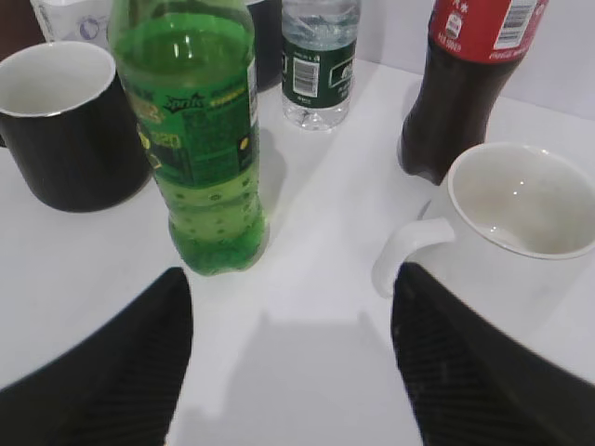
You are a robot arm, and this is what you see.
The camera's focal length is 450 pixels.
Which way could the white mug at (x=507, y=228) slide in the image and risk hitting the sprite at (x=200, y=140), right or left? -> left
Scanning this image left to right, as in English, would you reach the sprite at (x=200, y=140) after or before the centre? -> before
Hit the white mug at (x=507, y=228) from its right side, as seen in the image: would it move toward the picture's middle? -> yes
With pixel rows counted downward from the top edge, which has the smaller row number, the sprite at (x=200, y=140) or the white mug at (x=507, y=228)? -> the sprite
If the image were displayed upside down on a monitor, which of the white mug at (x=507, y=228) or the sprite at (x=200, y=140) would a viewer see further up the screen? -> the white mug
